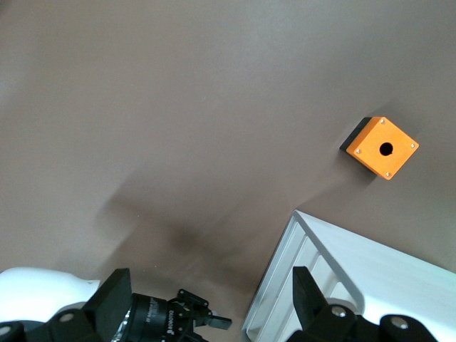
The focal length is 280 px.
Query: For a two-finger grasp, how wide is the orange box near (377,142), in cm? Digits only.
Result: 9.4
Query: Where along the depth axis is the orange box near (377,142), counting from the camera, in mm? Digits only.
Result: 433
